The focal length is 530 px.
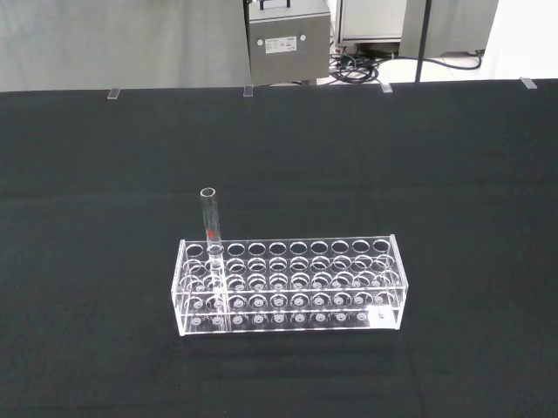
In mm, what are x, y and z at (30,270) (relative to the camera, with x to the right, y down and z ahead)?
(-320, 77, 683)

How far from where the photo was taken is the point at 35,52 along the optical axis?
1.694m

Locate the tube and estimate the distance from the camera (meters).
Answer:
(211, 236), 0.587 meters

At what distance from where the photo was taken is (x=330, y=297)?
23.36 inches

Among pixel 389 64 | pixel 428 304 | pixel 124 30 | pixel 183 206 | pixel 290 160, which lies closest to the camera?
pixel 428 304

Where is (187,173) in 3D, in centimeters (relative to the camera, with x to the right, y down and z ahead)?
(-14.8, -5.7, 84.1)

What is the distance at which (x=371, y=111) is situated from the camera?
98.6 centimetres

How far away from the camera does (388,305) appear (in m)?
0.596

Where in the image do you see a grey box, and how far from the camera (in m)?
(289, 42), 1.934 m

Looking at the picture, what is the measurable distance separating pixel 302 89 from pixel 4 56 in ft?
3.692

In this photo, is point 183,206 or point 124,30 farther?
point 124,30

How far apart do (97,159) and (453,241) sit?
1.860 ft

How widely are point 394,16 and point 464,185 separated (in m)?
1.795

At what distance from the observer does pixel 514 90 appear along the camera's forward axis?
1.042 metres

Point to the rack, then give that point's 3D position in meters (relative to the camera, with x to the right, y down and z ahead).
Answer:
(288, 286), at (0.008, 0.087, 0.604)

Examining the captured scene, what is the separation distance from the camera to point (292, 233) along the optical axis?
73.2 centimetres

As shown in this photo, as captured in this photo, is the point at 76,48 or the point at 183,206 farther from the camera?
the point at 76,48

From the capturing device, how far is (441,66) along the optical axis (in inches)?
90.41

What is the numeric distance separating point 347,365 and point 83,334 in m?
0.297

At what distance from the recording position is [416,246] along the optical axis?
2.339 ft
